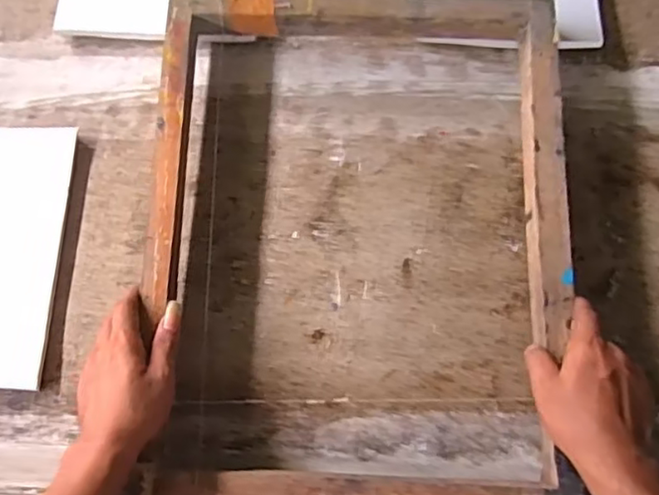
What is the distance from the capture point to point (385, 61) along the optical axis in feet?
2.318

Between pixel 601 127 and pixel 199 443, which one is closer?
pixel 199 443

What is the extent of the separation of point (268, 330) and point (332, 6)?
13.22 inches

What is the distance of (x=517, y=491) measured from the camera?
55.3 centimetres

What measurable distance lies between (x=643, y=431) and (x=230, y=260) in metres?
0.399

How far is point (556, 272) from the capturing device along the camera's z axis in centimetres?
60.0

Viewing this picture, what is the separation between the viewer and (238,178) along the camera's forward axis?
0.679 meters

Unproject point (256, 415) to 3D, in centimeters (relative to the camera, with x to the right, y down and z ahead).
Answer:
(-7.0, 16.0, 61.5)

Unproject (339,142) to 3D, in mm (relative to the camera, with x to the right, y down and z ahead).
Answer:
(10, -112, 686)

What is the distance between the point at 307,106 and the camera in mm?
695

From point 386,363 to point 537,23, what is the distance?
370 mm

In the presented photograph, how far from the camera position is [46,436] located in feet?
1.994

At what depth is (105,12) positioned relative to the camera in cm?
70.8

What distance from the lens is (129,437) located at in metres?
0.515

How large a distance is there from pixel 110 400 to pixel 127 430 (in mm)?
30

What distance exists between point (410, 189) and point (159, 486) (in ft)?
1.221

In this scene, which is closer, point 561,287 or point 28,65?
point 561,287

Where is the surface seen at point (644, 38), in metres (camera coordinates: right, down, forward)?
(0.338, -0.225, 0.706)

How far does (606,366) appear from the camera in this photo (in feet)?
1.717

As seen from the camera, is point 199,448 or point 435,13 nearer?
point 199,448

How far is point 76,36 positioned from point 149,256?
28.9 cm
